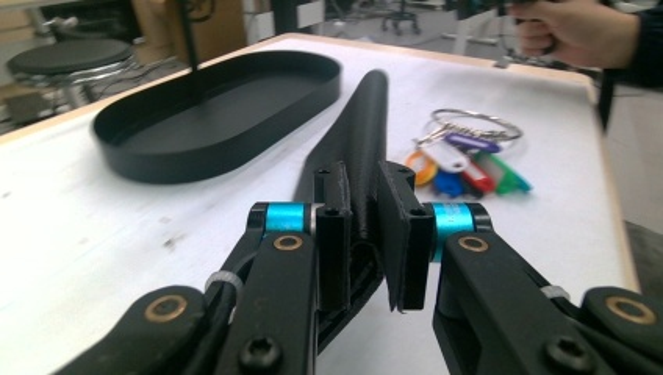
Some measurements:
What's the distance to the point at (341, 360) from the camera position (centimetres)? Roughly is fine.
16
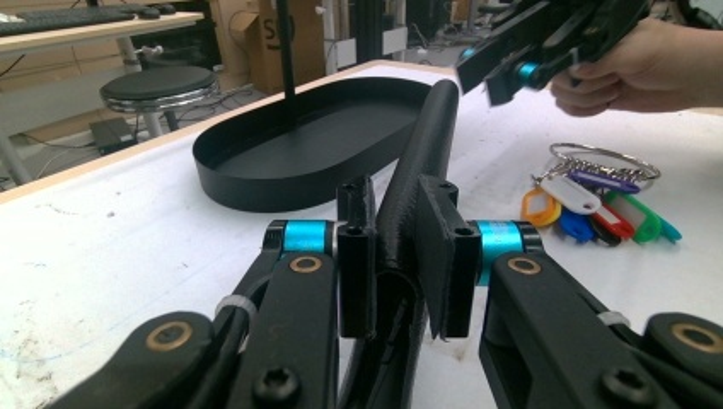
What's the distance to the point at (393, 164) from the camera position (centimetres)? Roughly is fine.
34
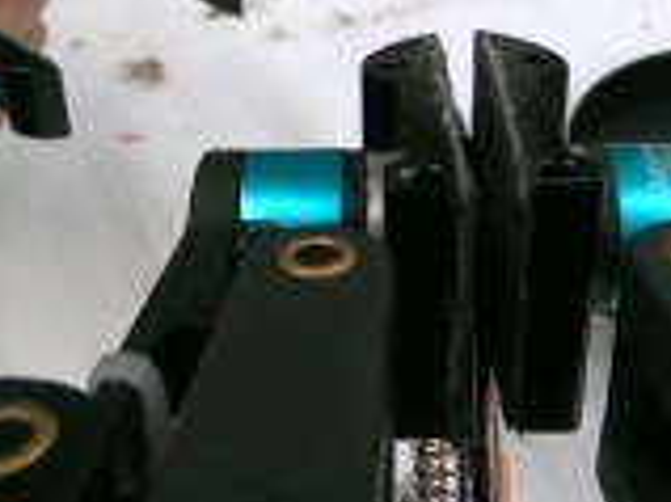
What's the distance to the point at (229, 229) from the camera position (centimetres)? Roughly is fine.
9
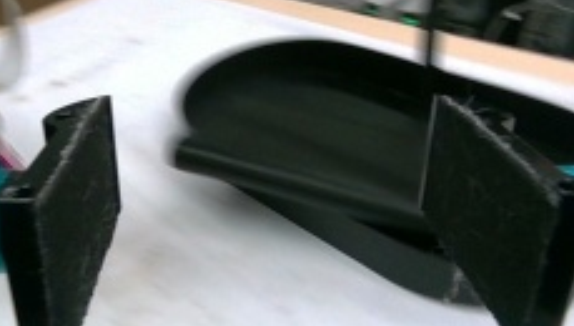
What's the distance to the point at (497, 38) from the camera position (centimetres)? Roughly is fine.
172
